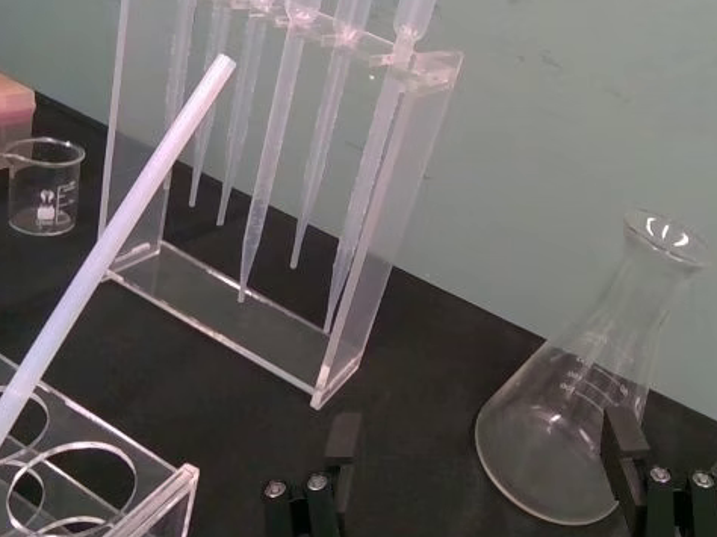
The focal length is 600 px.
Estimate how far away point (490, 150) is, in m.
0.67
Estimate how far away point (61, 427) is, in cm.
18.4
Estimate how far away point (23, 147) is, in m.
0.36
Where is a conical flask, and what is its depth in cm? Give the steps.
Pixel: (540, 425)
Edges: (528, 511), (639, 210)
Size in pixels = sqrt((639 - 528)^2 + (511 - 210)^2) = 321 px
Physical size ≈ 15.5 cm
Depth = focal length * physical size / size in pixels = 600 * 15.5 / 321 = 29.0 cm
